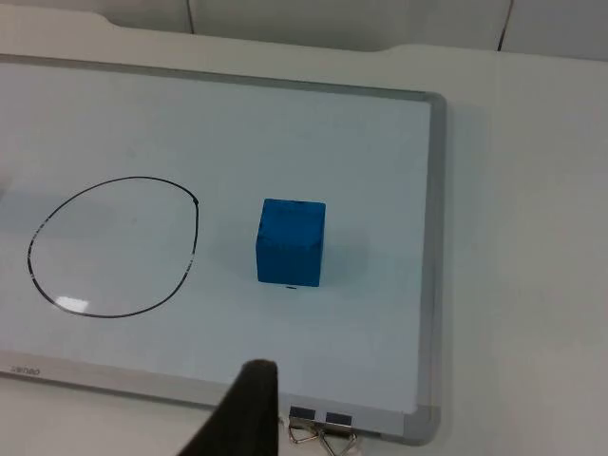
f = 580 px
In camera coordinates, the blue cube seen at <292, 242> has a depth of 43.1 centimeters.
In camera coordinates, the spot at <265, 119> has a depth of 61.1 centimeters.
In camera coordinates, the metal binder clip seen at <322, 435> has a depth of 38.9 centimeters.
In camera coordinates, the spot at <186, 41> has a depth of 72.2 centimeters.
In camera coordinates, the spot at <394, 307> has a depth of 45.4 centimeters.
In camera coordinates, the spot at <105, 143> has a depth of 58.7 centimeters.
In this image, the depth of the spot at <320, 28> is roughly 73.3 centimeters.
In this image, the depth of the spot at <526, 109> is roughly 62.3 centimeters.
